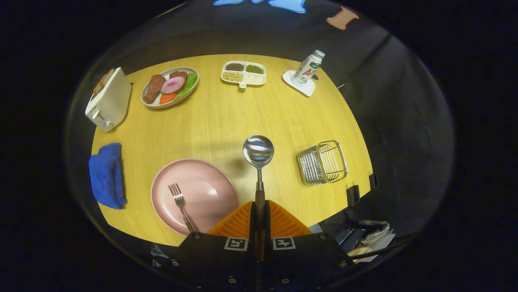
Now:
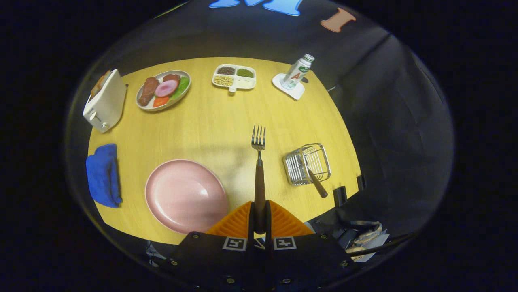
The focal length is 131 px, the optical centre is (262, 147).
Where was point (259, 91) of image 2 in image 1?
[269, 88]
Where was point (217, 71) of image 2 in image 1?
[226, 67]
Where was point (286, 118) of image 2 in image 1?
[299, 115]
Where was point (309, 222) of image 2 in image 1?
[320, 222]
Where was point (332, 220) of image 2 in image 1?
[341, 220]
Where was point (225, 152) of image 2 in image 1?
[236, 150]
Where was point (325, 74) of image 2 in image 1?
[333, 71]
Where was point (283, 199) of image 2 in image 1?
[297, 199]
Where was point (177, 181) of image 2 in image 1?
[185, 181]
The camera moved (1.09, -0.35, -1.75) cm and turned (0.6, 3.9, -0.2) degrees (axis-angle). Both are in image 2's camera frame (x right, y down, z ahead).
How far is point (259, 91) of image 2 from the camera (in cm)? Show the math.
Match in image 1: (269, 88)
Lens distortion: too large to triangulate
Depth by eye ≈ 44.8 cm
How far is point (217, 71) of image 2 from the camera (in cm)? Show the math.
Match in image 1: (226, 67)
Lens distortion: too large to triangulate
Depth by eye ≈ 40.7 cm
